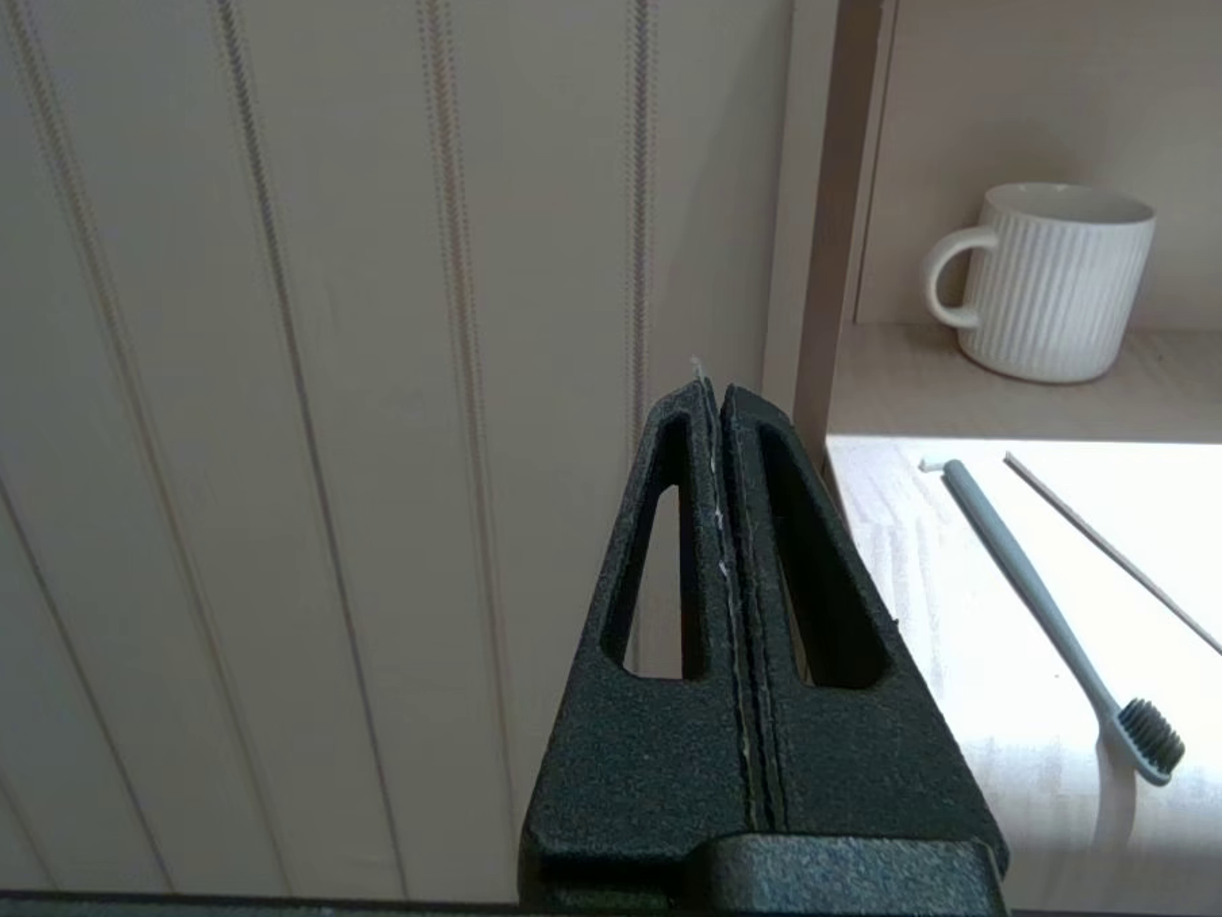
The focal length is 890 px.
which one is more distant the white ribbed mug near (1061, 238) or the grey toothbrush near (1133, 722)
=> The white ribbed mug, by depth.
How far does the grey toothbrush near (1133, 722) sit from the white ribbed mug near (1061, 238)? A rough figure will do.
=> About 282 mm.
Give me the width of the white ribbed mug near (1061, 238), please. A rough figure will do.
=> That'd be about 120 mm.
